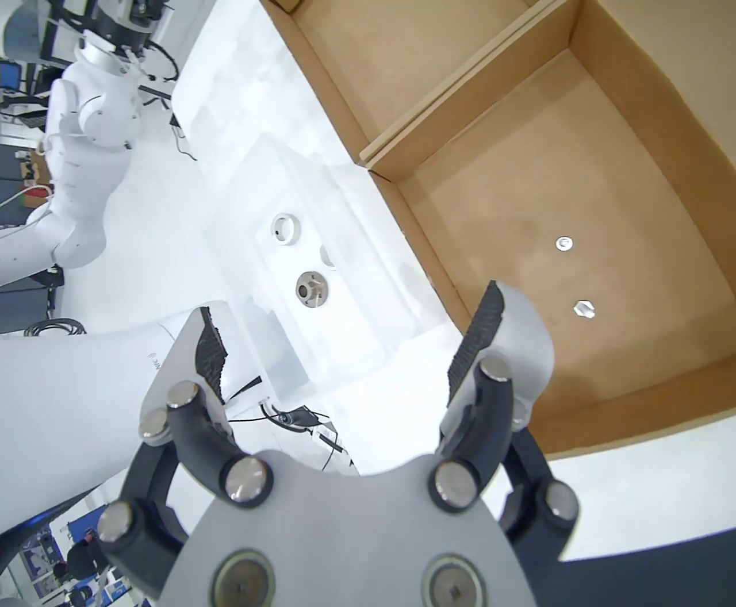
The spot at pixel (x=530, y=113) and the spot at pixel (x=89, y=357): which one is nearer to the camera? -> spot at pixel (x=530, y=113)
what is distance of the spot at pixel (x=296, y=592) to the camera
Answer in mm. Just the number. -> 43
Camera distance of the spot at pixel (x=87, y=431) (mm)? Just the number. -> 332
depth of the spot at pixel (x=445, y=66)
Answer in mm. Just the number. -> 282
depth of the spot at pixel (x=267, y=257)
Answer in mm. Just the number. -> 469
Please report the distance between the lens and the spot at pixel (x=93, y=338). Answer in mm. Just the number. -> 400
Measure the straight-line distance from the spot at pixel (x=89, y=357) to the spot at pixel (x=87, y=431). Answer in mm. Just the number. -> 100
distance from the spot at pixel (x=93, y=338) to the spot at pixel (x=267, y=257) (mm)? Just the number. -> 282
